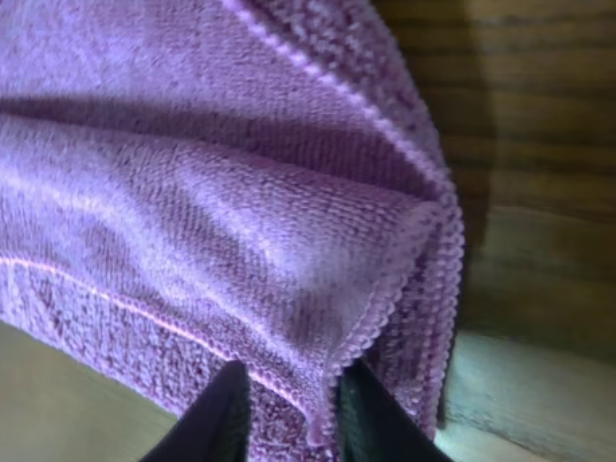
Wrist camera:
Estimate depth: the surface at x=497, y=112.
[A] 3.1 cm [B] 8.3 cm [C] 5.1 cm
[B] 8.3 cm
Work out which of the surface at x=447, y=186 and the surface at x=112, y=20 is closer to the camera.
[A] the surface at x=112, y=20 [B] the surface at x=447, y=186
[B] the surface at x=447, y=186
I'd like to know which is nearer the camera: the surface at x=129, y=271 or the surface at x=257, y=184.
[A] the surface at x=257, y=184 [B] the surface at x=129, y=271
[A] the surface at x=257, y=184
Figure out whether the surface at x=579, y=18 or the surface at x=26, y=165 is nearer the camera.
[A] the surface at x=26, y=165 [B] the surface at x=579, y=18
[B] the surface at x=579, y=18
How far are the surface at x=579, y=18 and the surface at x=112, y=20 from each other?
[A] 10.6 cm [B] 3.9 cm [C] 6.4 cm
[A] 10.6 cm
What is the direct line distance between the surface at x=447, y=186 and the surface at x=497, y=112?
1.6 cm.
